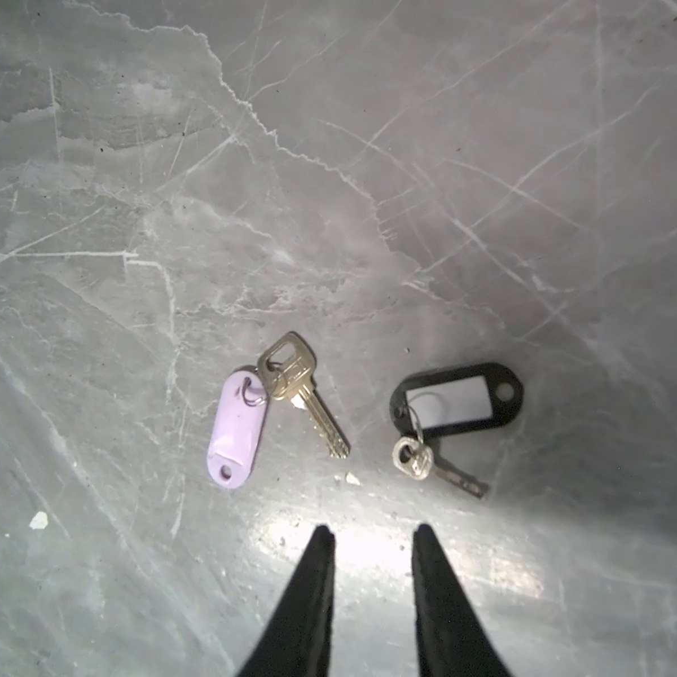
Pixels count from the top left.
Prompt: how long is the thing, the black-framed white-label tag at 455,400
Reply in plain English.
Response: My estimate is 0.048 m.

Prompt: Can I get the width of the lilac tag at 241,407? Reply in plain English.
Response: Best guess: 0.021 m.

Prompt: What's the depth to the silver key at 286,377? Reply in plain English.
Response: Approximately 0.158 m.

